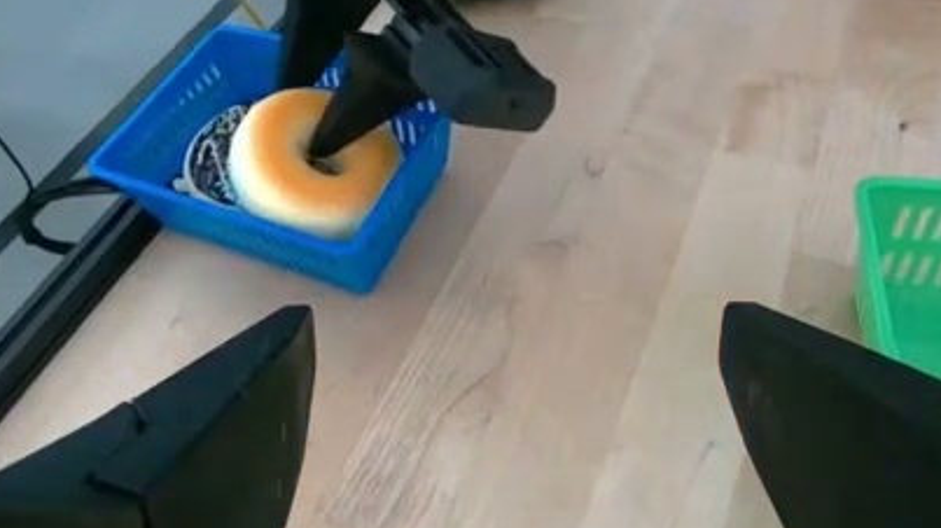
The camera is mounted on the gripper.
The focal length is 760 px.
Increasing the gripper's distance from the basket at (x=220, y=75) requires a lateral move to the right.
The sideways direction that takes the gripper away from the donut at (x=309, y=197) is right.
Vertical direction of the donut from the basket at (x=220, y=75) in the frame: down
